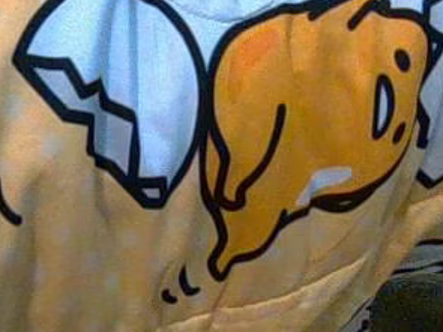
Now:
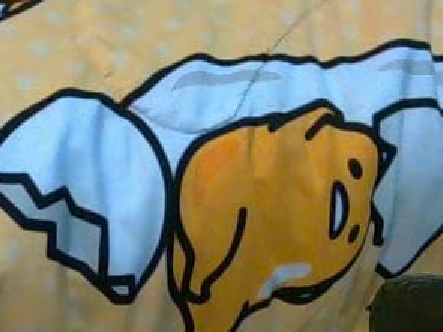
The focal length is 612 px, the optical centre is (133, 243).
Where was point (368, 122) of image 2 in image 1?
[417, 8]
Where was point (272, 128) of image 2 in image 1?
[312, 16]
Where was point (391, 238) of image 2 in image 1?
[435, 139]
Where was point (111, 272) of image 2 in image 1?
[142, 174]
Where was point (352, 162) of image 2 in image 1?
[398, 54]
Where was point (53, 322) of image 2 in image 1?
[82, 226]
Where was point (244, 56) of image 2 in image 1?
out of view
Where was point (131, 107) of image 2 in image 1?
out of view
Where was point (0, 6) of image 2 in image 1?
out of view
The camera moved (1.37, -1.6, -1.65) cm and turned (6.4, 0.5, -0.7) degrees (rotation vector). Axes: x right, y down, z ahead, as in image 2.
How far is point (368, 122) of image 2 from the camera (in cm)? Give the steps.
Match in image 1: (417, 8)
Lens distortion: small
With the camera's turn undone = (417, 8) rotated by (-6.4, -0.5, 0.7) degrees = (403, 88)
Parallax in x = 403 - 368 = 35 px
Pixels from centre = 403 - 133 = 270 px
Depth = (focal length * move right - pixels from centre * move ahead) / parallax = (612 * 1.37 - 270 * (-1.65)) / 35 = (838.44 - (-445.5)) / 35 = 1283.94 / 35 = 36.7 cm
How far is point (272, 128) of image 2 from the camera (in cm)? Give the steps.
Match in image 1: (312, 16)
Lens distortion: small
With the camera's turn undone = (312, 16) rotated by (-6.4, -0.5, 0.7) degrees = (303, 93)
Parallax in y = 93 - 128 = -35 px
Pixels from centre = 93 - 243 = -150 px
Depth = (focal length * move down - pixels from centre * move ahead) / parallax = (612 * (-1.6) - (-150) * (-1.65)) / (-35) = (-979.2 - 247.5) / (-35) = -1226.7 / (-35) = 35.0 cm
